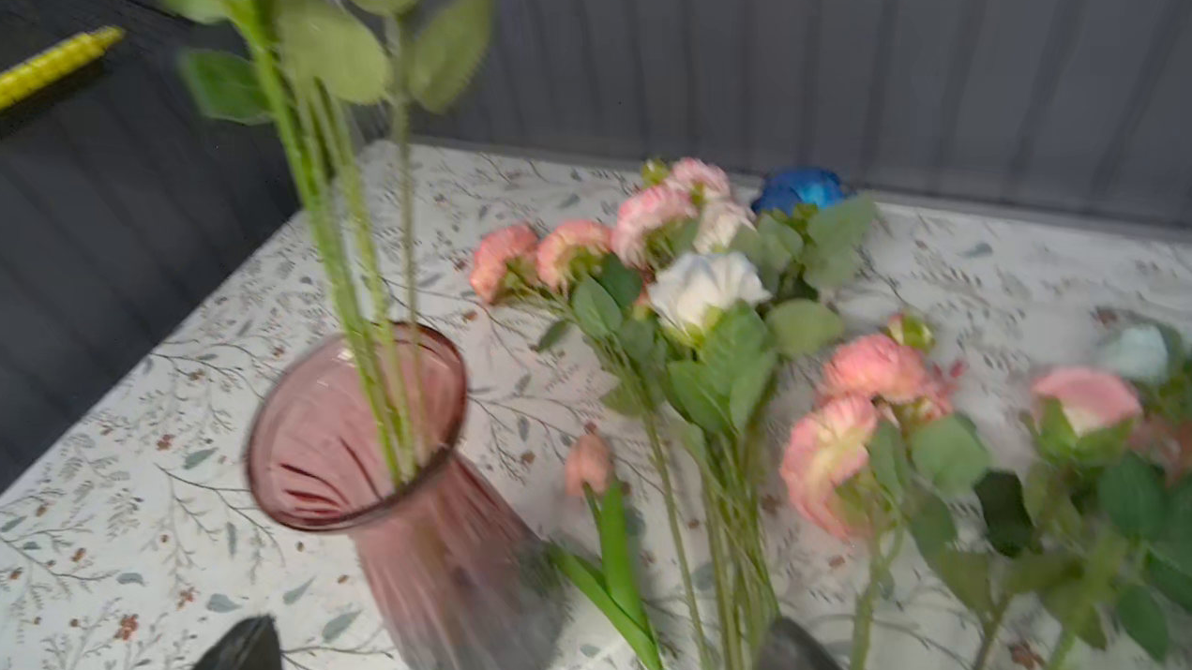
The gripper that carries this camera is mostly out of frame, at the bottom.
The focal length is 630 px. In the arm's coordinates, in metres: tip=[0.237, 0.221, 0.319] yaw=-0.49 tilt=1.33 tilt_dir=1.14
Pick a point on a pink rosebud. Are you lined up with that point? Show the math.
Pink rosebud: at (871, 368)
Where the gripper would land if lowered vertically: below the image
Error right in the image ≈ 0.174 m
Error up in the image ≈ 0.230 m
Image right, in the arm's axes = (cos(yaw), sin(yaw)) = (cos(-0.49), sin(-0.49)) = (0.882, -0.471)
Image up, in the arm's axes = (-sin(yaw), cos(yaw)) = (0.471, 0.882)
Move = error right × image right + error up × image up = 0.174 × (0.882, -0.471) + 0.230 × (0.471, 0.882) = (0.262, 0.121) m
Goal = tip + move = (0.237, 0.221) + (0.262, 0.121) = (0.499, 0.342) m
Distance to move = √(0.262² + 0.121²) = 0.289 m
Lined up (within 0.02 m)? 0.289 ≥ 0.02, so no
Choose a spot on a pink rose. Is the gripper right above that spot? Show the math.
Pink rose: at (827, 446)
Where the gripper would land if lowered vertically: below the image
Error right in the image ≈ 0.134 m
Error up in the image ≈ 0.189 m
Image right, in the arm's axes = (cos(yaw), sin(yaw)) = (cos(-0.49), sin(-0.49)) = (0.882, -0.471)
Image up, in the arm's axes = (-sin(yaw), cos(yaw)) = (0.471, 0.882)
Move = error right × image right + error up × image up = 0.134 × (0.882, -0.471) + 0.189 × (0.471, 0.882) = (0.207, 0.104) m
Goal = tip + move = (0.237, 0.221) + (0.207, 0.104) = (0.444, 0.325) m
Distance to move = √(0.207² + 0.104²) = 0.232 m
Lined up (within 0.02 m)? 0.232 ≥ 0.02, so no
